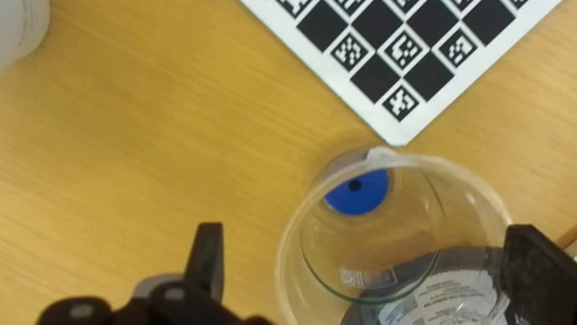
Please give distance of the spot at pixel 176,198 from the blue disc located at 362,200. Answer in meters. 0.110 meters
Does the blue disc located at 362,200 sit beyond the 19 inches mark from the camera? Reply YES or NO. NO
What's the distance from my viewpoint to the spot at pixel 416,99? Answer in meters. 0.288 meters
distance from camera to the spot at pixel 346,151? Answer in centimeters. 30.3 centimeters
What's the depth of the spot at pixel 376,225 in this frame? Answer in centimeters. 31.3 centimeters
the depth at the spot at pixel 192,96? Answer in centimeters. 29.0 centimeters
